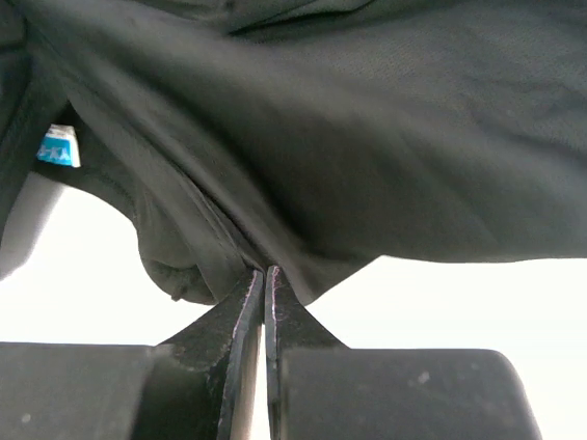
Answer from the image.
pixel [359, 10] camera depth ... 17.7 cm
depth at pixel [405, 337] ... 16.7 cm
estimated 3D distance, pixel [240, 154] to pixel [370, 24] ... 8.4 cm
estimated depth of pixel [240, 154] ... 15.3 cm
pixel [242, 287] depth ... 12.0 cm
